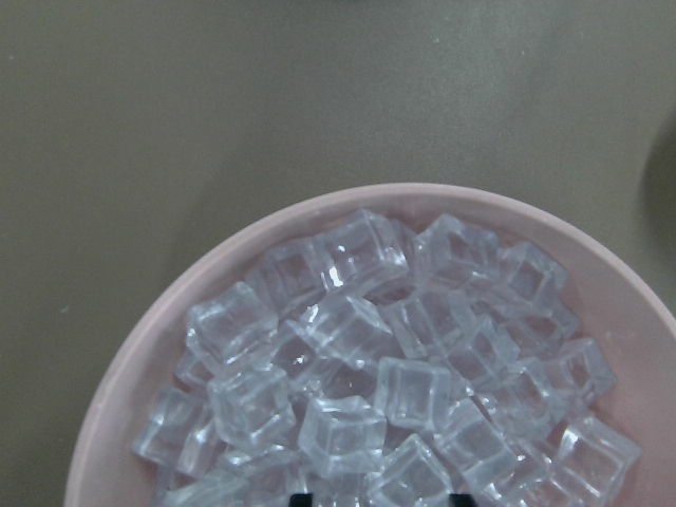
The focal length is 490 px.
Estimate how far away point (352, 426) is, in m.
0.167
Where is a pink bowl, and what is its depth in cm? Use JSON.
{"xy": [620, 312], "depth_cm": 17.4}
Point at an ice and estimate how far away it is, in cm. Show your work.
Position in the image: (341, 437)
Edge pixels: (298, 439), (384, 434)
Apparent size = √((384 - 298)² + (439 - 434)²) = 86 px
True size ≈ 3.0 cm
Depth = focal length · true size / apparent size = 490 · 3.0 / 86 = 17.1 cm
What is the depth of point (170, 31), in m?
0.241
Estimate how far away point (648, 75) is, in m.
0.261
